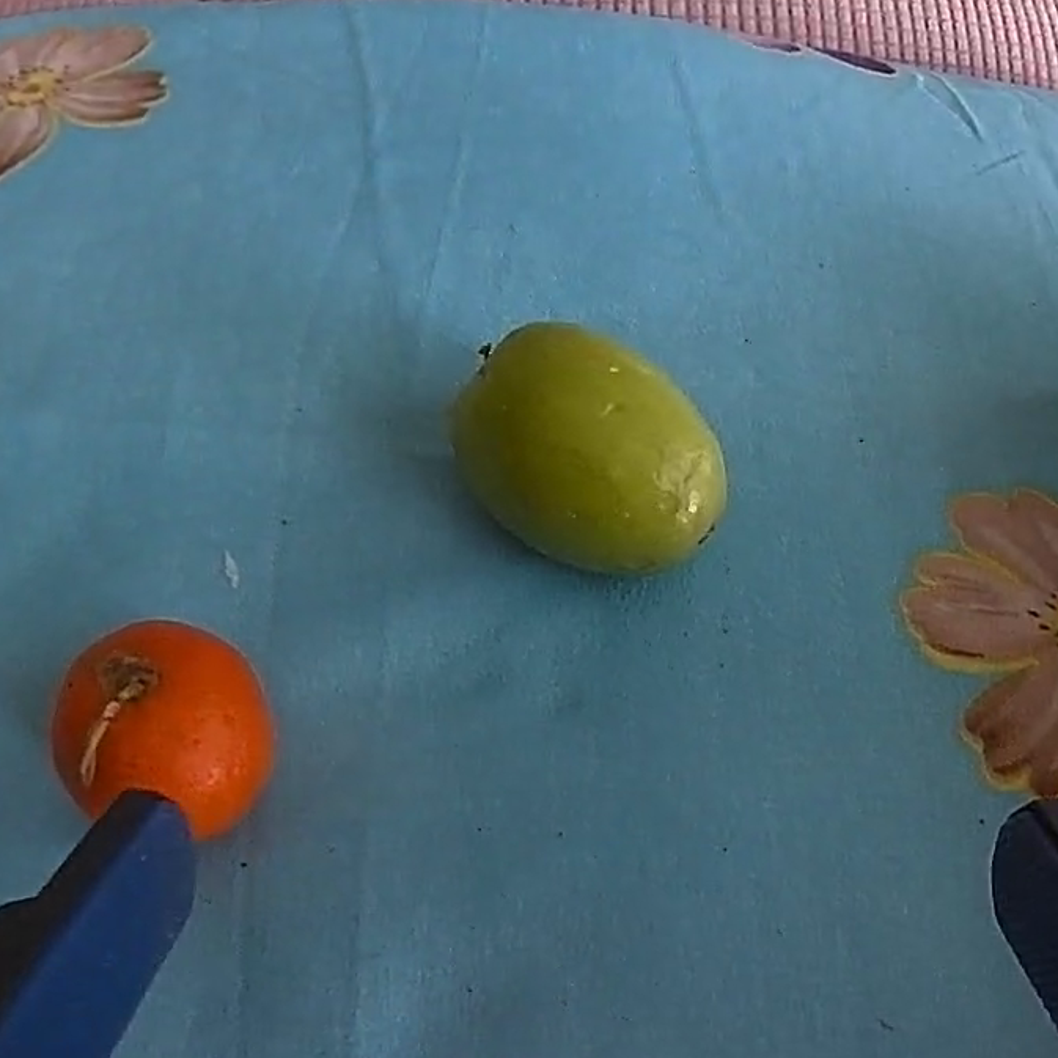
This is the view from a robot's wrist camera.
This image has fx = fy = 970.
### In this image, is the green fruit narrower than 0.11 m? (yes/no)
yes

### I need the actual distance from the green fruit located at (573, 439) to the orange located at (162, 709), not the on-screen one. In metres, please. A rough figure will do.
0.08 m

